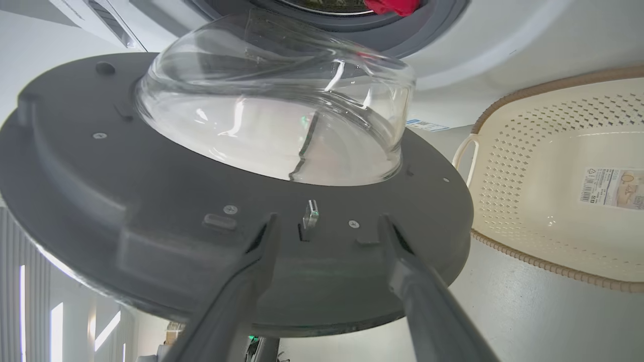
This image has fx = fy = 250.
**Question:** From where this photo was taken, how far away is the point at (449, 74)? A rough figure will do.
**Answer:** 0.38 meters

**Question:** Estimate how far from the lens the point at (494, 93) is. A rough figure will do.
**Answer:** 0.39 meters

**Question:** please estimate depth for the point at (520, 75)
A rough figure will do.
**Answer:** 0.32 meters

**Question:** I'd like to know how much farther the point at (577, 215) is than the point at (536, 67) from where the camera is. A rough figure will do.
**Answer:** 0.08 meters

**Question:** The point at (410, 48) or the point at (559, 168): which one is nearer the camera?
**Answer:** The point at (410, 48)

